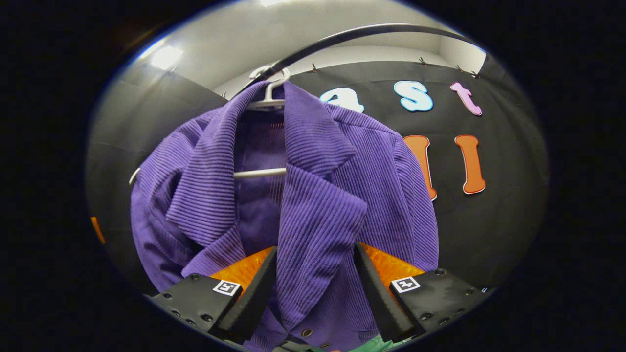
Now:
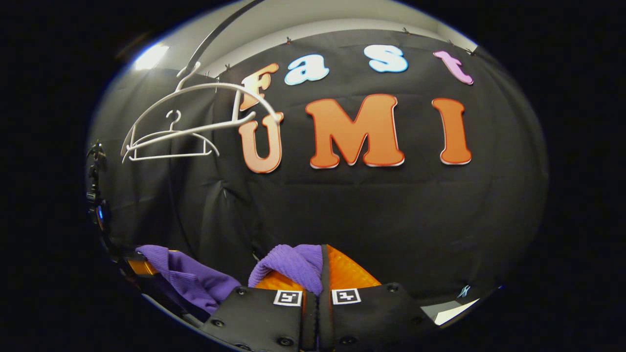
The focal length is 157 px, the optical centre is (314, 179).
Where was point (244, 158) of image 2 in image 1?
hidden
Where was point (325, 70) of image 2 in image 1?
[360, 107]
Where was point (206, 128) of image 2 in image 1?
moved
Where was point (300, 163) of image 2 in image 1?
hidden
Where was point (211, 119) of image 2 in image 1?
hidden
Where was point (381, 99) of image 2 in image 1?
[417, 141]
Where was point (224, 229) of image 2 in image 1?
hidden
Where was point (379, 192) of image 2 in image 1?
hidden
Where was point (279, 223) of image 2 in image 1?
hidden
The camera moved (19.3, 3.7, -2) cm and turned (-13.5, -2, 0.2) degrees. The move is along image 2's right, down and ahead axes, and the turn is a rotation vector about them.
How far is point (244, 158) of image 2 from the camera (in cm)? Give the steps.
Match in image 1: hidden, so can't triangulate
Depth by eye ≈ 85.1 cm
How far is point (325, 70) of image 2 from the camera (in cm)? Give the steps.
Match in image 1: (360, 107)
Lens distortion: too large to triangulate
Depth by eye ≈ 56.8 cm
